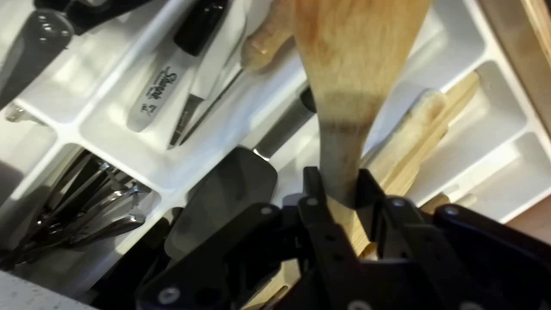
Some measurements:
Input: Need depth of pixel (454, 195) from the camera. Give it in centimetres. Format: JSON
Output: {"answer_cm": 37.9}
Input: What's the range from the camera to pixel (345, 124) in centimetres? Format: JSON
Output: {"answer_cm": 14.0}
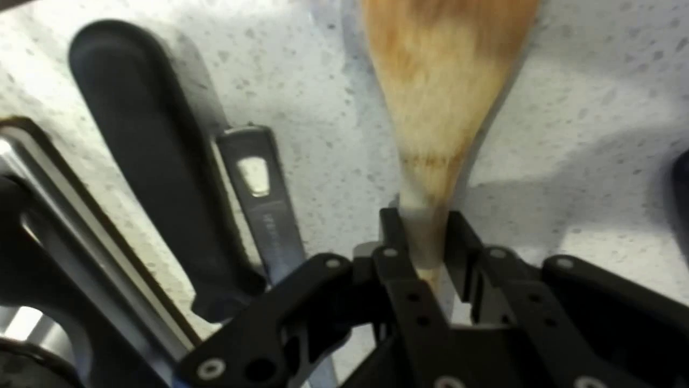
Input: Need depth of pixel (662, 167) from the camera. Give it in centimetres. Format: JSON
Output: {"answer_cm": 17.0}
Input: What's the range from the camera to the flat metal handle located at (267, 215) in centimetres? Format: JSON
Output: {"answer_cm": 17.0}
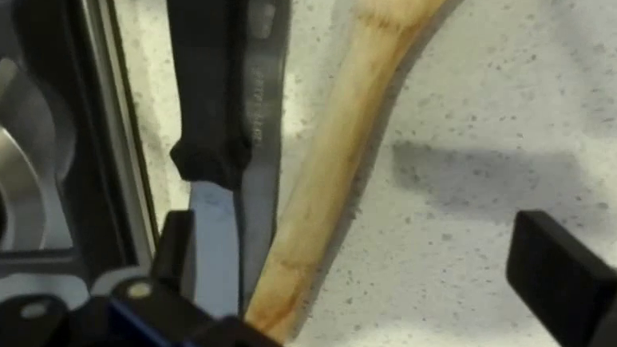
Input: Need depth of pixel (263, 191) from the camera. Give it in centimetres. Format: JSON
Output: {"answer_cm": 26.5}
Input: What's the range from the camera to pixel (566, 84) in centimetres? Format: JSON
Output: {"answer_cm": 22.8}
